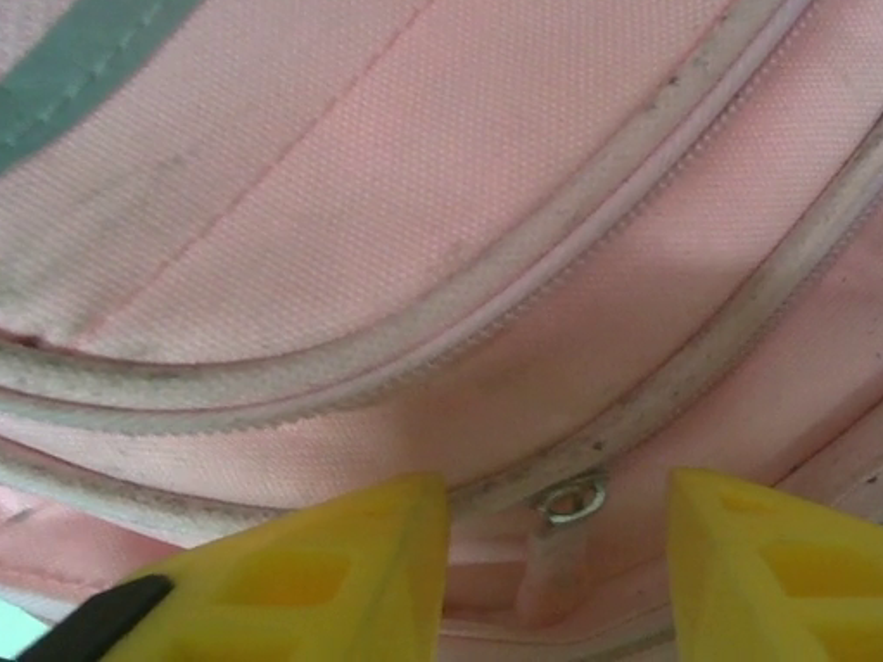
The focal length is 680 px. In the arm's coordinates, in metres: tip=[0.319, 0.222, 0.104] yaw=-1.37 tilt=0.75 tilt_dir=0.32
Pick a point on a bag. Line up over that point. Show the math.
Bag: pixel (351, 194)
Where the gripper would land: (560, 502)
Error right in the picture: about -0.021 m
Error up in the picture: about 0.037 m
Picture right, in the arm's axes = (cos(yaw), sin(yaw)) = (cos(-1.37), sin(-1.37)) = (0.199, -0.980)
Picture up, in the arm's axes = (-sin(yaw), cos(yaw)) = (0.980, 0.199)
Move = error right * picture right + error up * picture up = -0.021 * (0.199, -0.980) + 0.037 * (0.980, 0.199) = (0.032, 0.028) m
Target = tip + move = (0.319, 0.222) + (0.032, 0.028) = (0.351, 0.250) m
Length of the move = sqrt(0.032^2 + 0.028^2) = 0.043 m
Lined up before moving (within 0.02 m)? 0.043 >= 0.02, so no
